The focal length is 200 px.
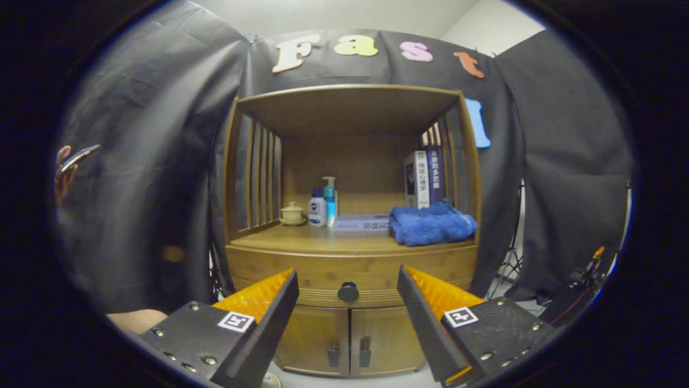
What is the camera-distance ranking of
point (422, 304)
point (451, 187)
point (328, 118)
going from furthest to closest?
point (328, 118)
point (451, 187)
point (422, 304)

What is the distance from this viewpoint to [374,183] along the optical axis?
0.714m

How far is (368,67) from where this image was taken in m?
0.810

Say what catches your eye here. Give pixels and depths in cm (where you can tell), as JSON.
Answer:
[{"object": "flat book", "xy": [361, 223], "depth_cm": 54.4}, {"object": "countertop", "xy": [296, 239], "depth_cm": 44.6}, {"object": "phone", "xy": [71, 165]}, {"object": "round dark knob", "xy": [347, 292], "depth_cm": 31.5}, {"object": "small lidded cup", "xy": [291, 214], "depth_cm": 62.9}, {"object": "folded blue towel", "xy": [431, 224], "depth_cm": 34.8}]

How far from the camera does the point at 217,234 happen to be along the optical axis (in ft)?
2.365

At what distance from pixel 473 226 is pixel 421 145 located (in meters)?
0.468

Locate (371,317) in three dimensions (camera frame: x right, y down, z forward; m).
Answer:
(0.054, 0.290, 0.324)

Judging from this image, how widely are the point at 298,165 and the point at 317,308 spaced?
569 mm

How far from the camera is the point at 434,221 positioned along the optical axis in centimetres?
35.4

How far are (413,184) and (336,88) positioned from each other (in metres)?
0.381

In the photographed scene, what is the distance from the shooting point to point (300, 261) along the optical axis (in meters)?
0.352

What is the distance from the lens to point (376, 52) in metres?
0.814

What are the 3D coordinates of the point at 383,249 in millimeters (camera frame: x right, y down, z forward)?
(75, 123, 362)

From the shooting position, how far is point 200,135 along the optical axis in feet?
2.138

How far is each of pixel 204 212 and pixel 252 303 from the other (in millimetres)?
808

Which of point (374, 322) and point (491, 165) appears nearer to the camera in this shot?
point (374, 322)

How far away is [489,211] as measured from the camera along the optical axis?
76.6 centimetres

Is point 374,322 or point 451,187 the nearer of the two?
point 374,322
